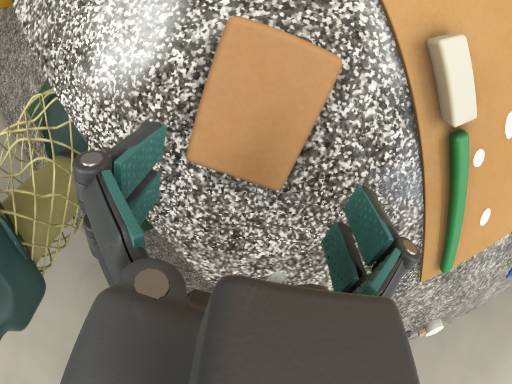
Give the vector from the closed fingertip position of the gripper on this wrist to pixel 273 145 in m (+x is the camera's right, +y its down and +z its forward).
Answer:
(0.016, -0.040, 0.065)

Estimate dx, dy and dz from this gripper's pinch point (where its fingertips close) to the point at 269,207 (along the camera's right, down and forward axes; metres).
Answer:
(0.017, 0.019, 0.139)

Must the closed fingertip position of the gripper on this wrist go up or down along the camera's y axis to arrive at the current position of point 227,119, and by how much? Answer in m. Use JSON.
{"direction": "up", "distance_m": 0.060}

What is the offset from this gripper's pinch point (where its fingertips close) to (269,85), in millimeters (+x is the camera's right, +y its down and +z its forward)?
(11, -83, 36)

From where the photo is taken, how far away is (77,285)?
1.178 meters

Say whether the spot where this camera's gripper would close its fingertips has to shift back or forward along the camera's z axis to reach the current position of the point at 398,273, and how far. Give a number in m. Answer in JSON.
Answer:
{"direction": "back", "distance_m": 0.056}

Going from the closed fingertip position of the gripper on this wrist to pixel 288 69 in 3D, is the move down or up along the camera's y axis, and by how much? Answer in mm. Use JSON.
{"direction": "up", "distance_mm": 94}

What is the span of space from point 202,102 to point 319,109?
9.7cm

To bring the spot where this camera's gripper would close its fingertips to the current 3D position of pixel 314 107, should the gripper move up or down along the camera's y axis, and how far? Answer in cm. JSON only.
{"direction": "up", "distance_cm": 6.9}

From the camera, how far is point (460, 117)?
162 mm

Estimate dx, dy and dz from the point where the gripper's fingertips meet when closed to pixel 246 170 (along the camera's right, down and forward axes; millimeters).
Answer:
(-8, -19, 81)

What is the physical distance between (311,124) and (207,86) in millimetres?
92

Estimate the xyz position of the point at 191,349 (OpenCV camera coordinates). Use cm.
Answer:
(-1.2, 2.9, 3.6)

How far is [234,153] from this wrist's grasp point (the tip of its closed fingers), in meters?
0.081

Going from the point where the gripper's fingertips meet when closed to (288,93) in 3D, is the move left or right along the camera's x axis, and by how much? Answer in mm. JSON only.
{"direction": "right", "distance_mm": 27}

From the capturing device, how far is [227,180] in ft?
0.842

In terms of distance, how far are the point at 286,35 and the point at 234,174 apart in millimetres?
131

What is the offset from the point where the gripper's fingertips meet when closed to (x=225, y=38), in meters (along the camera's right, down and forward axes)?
(-0.023, -0.117, 0.016)

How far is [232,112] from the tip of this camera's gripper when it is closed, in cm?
8.4

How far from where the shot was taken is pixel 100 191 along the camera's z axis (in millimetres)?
64
